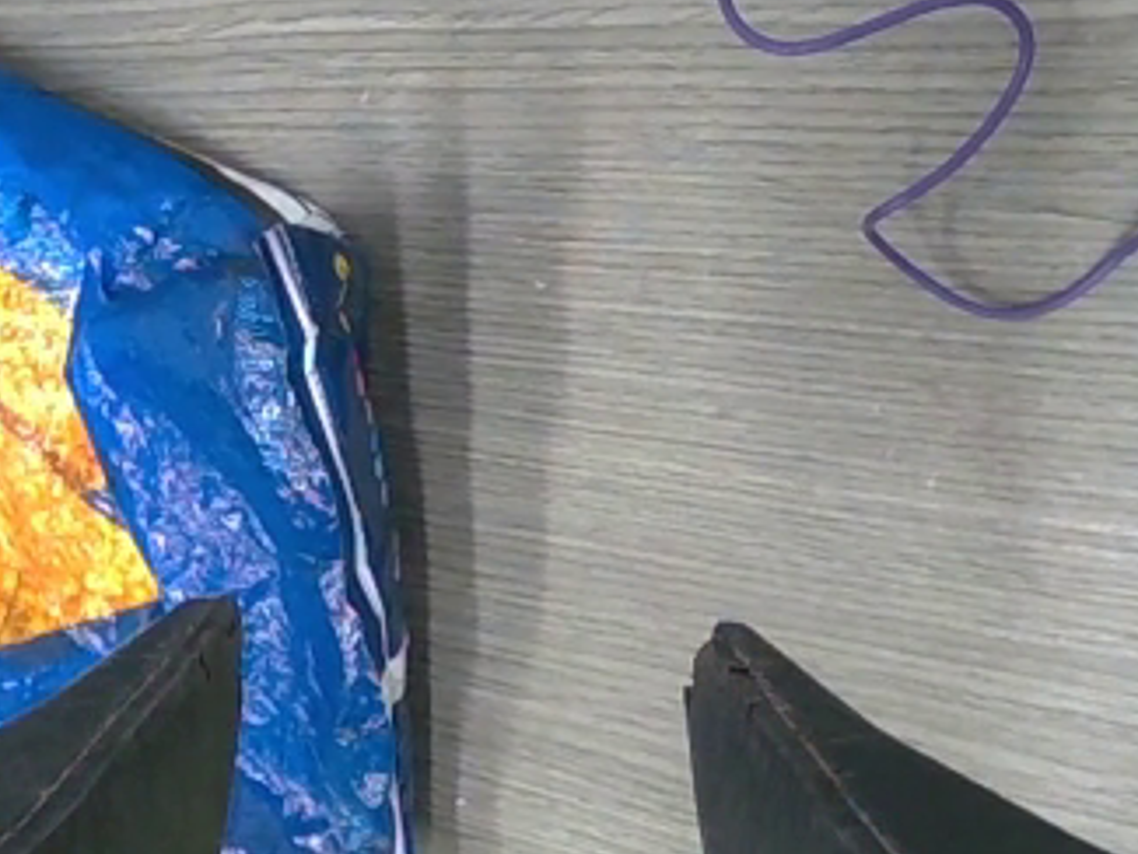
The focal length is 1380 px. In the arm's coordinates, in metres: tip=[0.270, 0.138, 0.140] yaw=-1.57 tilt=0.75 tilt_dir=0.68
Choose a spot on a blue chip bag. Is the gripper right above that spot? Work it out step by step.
Blue chip bag: pixel (1, 369)
Spot straight below the gripper: (813, 396)
Offset right in the image ≈ -0.183 m
Offset up in the image ≈ -0.013 m
Image right, in the arm's axes = (cos(yaw), sin(yaw)) = (cos(-1.57), sin(-1.57)) = (0.001, -1.000)
Image up, in the arm's axes = (-sin(yaw), cos(yaw)) = (1.000, 0.001)
Move = offset right · image right + offset up · image up = -0.183 · (0.001, -1.000) + (-0.013) · (1.000, 0.001) = (-0.013, 0.183) m
Target = tip + move = (0.270, 0.138) + (-0.013, 0.183) = (0.257, 0.321) m
Length of the move = √((-0.013)² + 0.183²) = 0.183 m
Lined up (within 0.02 m)? 0.183 ≥ 0.02, so no
